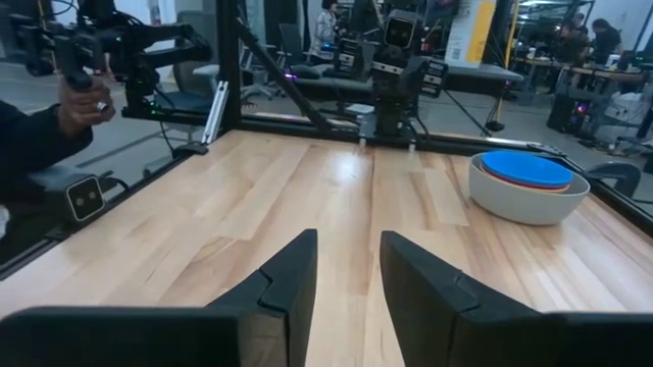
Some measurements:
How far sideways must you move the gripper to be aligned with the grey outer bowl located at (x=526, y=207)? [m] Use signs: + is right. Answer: 0.266
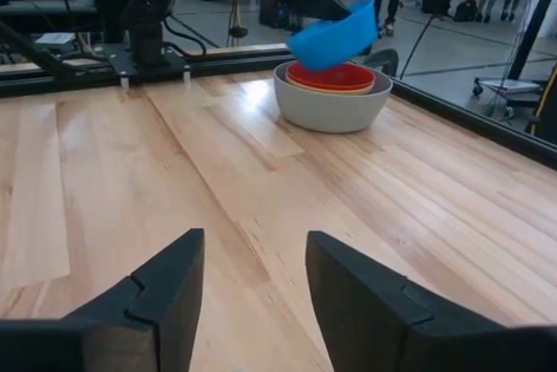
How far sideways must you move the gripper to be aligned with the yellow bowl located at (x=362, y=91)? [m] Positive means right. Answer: 0.164
